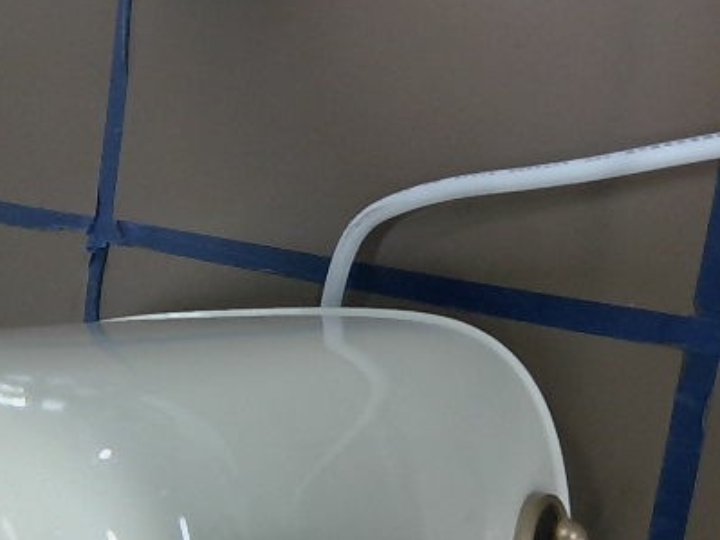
- What's the difference between how far the point at 428,121 is and how far the point at 424,427 is from the camera? I need it in centimetres.
- 9.0 cm
- What's nearer the camera in this picture, the point at 618,168 or the point at 275,483?
- the point at 275,483
- Range to the point at 2,325? I need it in centimetres.
- 38.9 cm
- How far does the camera sit from the point at 278,394? I need it in centimetres.
- 16.7 cm
- Distance of the point at 428,121 relative to the point at 278,394? I need it in centimetres.
- 13.9 cm
